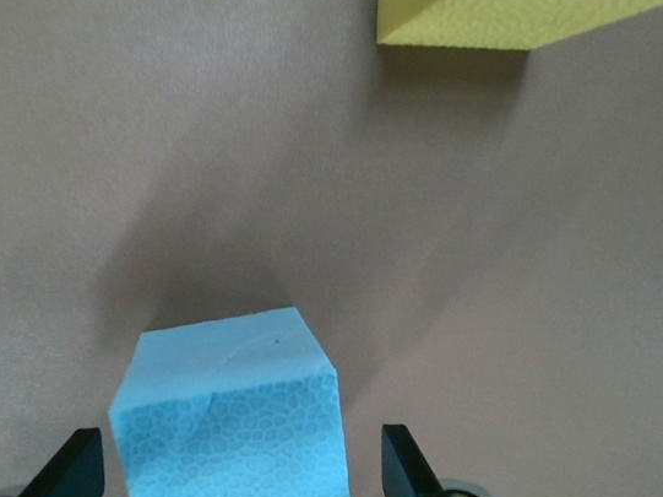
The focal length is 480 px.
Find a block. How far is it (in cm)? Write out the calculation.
Position in the image: (226, 415)
Edge pixels: (119, 454), (341, 428)
Size in pixels = √((341 - 119)² + (454 - 428)²) = 224 px
Real size ≈ 5.9 cm
Depth = focal length × real size / size in pixels = 480 × 5.9 / 224 = 12.6 cm
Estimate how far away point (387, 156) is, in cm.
17.7
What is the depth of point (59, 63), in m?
0.156
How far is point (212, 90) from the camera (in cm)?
16.4
